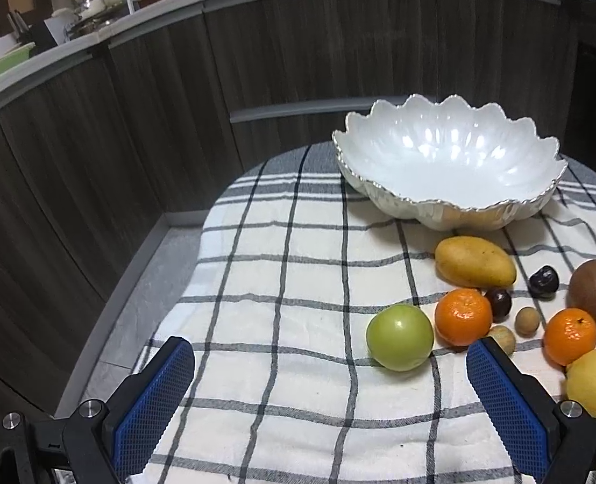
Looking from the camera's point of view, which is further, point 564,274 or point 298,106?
point 298,106

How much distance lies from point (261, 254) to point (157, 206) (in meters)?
0.981

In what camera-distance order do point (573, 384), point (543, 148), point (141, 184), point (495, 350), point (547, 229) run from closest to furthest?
point (495, 350) → point (573, 384) → point (547, 229) → point (543, 148) → point (141, 184)

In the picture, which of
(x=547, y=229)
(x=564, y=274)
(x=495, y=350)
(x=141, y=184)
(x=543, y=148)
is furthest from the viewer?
(x=141, y=184)

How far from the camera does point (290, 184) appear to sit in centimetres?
44.3

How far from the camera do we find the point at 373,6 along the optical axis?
2.079 ft

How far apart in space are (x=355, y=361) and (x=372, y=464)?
8.3 cm

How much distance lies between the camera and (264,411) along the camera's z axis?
21.7 centimetres

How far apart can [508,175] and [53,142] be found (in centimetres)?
99.4

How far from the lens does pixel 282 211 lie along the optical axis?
0.398 metres

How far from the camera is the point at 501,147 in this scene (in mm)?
386

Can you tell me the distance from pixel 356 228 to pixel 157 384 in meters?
0.296

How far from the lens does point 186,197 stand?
3.729 feet

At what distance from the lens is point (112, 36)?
74.1 cm

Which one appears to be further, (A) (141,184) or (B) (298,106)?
(A) (141,184)

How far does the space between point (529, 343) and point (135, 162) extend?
3.841ft

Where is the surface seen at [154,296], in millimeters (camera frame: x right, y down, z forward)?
(-482, 177, 1023)

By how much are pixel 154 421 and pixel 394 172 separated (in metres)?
0.402

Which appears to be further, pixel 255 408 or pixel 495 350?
pixel 255 408

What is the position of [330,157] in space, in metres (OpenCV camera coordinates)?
(0.047, -0.126, 0.485)

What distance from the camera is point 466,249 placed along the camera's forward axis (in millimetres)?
256

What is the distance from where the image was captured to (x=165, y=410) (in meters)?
0.084

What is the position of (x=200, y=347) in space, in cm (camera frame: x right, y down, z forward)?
(-8.6, 9.0, 27.0)
